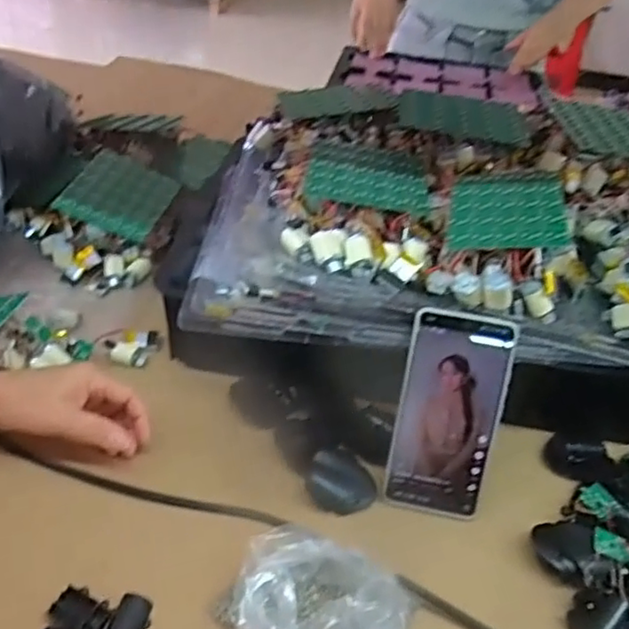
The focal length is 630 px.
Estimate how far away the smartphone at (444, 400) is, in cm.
49.7
